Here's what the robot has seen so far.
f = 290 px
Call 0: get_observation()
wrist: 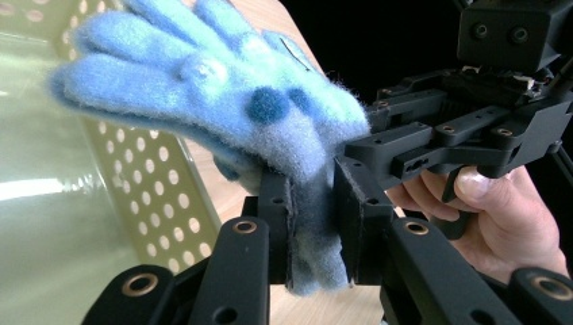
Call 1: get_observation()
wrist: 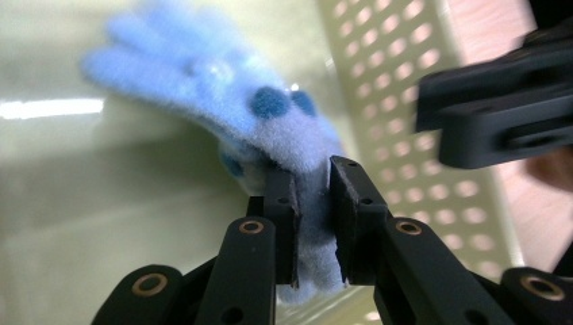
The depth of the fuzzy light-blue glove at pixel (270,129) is 3 inches.
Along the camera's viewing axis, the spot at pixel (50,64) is 5 inches out.
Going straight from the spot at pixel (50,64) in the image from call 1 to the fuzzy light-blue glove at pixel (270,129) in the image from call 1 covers 4 inches.
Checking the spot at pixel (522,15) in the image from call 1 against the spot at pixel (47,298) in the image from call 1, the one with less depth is the spot at pixel (47,298) in the image from call 1.
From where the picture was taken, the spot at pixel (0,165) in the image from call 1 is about 4 inches away.
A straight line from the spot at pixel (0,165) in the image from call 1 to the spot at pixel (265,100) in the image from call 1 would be 4 inches long.
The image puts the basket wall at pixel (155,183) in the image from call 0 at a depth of 7 inches.
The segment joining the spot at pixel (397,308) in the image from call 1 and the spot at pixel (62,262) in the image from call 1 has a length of 5 inches.
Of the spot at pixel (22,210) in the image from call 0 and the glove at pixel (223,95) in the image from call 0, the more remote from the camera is the spot at pixel (22,210) in the image from call 0.
